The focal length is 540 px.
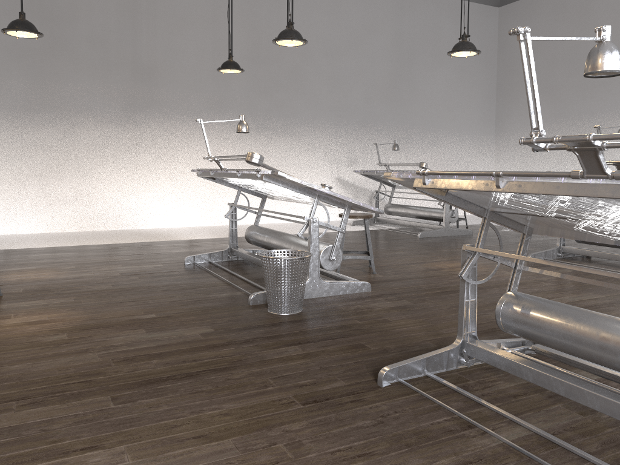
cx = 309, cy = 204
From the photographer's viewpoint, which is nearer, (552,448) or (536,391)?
(552,448)

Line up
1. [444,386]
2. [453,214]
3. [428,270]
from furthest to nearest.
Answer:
[453,214] → [428,270] → [444,386]

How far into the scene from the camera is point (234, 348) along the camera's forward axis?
109 inches

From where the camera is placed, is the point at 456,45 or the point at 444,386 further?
the point at 456,45

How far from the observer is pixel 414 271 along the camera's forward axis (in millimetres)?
4894

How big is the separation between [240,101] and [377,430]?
7451mm

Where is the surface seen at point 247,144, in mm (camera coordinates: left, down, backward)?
(1028, -996, -8885)

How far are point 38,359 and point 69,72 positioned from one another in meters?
6.02

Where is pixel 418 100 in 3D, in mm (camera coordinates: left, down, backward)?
(-2108, -2022, -10459)

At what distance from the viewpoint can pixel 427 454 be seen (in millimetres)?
1740

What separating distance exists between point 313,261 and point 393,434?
6.60ft

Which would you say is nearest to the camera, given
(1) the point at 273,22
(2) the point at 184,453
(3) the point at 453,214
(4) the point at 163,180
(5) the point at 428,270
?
(2) the point at 184,453

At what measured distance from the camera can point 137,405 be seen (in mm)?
2083

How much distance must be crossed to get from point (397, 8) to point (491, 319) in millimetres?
8088

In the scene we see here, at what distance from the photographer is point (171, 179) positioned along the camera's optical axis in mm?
8333

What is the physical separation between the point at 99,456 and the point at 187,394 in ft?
1.66

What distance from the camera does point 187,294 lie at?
3.92m

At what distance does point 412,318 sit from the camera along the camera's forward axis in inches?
131

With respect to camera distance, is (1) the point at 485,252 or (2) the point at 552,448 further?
(1) the point at 485,252

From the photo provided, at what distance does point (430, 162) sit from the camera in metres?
10.7

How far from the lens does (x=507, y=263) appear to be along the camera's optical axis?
253cm

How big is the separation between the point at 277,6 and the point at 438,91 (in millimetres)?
3694

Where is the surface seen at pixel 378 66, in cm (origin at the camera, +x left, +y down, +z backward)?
(-127, -257, -998)
